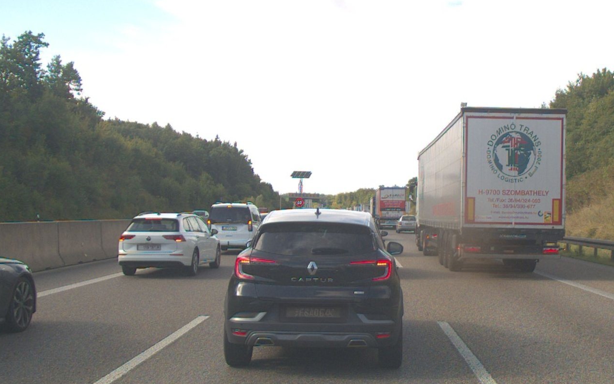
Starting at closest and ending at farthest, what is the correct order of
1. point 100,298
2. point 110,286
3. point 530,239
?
point 100,298, point 110,286, point 530,239

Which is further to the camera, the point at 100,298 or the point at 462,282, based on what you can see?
the point at 462,282

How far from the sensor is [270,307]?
24.1 ft

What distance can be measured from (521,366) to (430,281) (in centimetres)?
1025

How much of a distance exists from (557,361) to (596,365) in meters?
0.41

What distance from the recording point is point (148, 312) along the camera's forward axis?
12192mm

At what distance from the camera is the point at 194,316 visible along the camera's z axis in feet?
38.4

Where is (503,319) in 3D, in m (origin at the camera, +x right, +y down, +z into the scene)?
(2.97, 1.84, 11.51)

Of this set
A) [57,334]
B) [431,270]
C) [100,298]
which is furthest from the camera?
[431,270]

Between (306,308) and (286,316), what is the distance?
0.81ft

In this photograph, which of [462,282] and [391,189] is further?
[391,189]

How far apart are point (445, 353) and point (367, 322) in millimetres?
1859

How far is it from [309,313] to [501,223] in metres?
12.1

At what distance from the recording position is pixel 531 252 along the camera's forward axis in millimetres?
18530

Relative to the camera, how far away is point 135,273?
1834 centimetres

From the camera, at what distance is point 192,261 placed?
18.7 m

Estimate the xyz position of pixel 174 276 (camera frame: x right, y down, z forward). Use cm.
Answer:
(-319, 194, 1912)

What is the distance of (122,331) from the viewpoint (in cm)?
1036

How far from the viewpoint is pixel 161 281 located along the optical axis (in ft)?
58.4

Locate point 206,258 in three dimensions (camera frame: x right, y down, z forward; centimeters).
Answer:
(-255, 162, 2016)

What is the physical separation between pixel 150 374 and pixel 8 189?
6305cm

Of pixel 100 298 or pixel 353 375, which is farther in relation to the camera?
pixel 100 298

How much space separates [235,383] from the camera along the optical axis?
7.14 m
